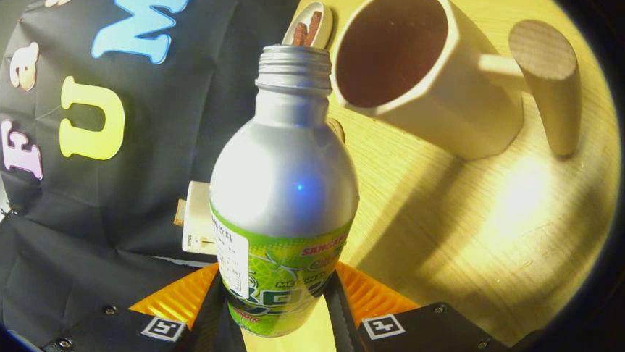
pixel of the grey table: Can't see any grey table
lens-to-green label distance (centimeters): 9
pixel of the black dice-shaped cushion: Not in the image
